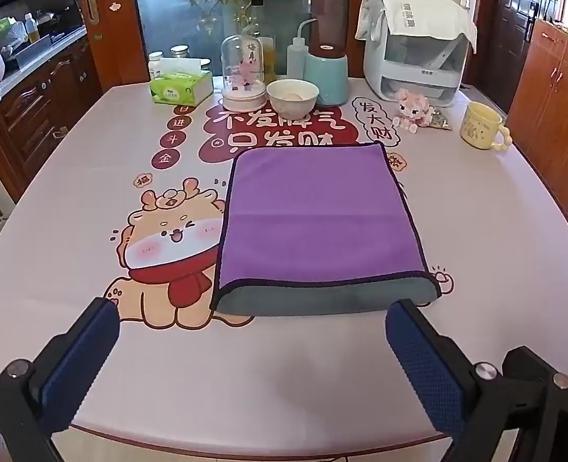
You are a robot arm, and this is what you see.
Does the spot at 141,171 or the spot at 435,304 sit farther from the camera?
Looks like the spot at 141,171.
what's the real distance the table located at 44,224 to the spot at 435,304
Somewhere around 63.3 centimetres.
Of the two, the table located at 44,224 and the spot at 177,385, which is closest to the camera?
The spot at 177,385 is nearer.
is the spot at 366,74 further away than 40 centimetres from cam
yep
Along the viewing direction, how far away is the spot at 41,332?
Roughly 32.2 centimetres from the viewpoint.
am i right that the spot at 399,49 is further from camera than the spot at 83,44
nope
